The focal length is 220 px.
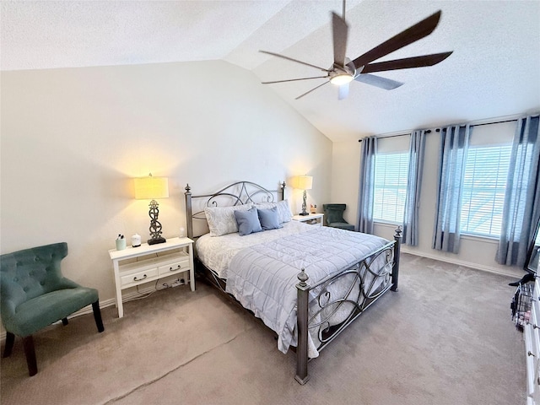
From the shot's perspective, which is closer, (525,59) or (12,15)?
(12,15)

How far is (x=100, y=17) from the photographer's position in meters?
1.62

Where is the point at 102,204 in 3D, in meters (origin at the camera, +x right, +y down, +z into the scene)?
(-1.93, 0.02, 2.58)

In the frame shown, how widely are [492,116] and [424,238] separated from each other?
2.21 m

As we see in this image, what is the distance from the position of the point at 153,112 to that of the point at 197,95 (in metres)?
0.70

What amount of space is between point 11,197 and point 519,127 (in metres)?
6.15

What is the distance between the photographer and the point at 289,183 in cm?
465

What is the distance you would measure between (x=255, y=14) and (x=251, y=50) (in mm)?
910

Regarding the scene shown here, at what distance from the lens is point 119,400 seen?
5.00 ft

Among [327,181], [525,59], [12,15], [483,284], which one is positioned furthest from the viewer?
[327,181]

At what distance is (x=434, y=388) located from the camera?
1.60 meters

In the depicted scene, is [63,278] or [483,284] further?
[483,284]

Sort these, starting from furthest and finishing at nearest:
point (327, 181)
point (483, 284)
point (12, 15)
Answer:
point (327, 181) → point (483, 284) → point (12, 15)

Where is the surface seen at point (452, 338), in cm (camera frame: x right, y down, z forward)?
(172, 128, 210)

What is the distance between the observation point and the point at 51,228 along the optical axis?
7.53 ft

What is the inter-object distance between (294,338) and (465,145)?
4.08m

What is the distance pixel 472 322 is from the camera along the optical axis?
232cm

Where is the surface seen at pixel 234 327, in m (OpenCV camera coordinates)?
(-0.35, 1.26, 2.25)

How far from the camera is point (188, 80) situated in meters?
3.12

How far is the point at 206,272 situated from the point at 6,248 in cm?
194

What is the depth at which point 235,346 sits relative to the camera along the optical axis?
200 centimetres

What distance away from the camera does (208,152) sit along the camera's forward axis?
11.2ft

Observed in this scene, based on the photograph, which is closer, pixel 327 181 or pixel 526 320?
pixel 526 320
